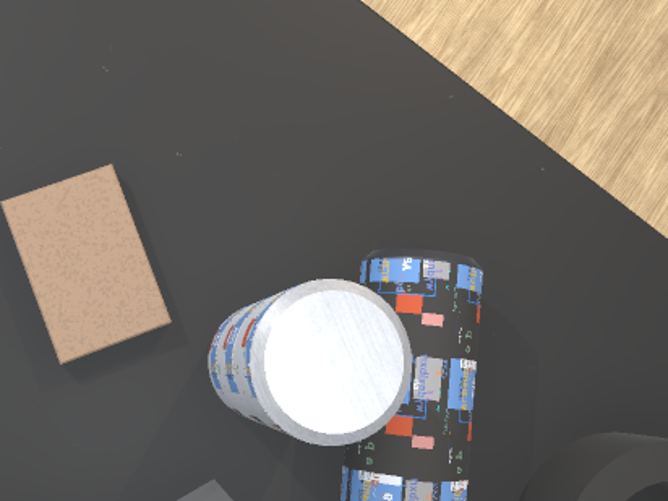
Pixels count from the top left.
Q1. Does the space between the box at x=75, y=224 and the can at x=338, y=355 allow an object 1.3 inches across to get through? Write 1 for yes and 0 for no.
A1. 0

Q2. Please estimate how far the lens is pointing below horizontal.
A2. about 75 degrees

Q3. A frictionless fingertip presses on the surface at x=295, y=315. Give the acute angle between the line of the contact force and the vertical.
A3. about 1 degree

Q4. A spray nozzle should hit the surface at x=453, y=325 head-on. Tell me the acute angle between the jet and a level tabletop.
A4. about 74 degrees

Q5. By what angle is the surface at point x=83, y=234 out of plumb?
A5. about 90 degrees

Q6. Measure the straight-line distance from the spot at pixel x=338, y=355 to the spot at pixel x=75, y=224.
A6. about 6.4 inches

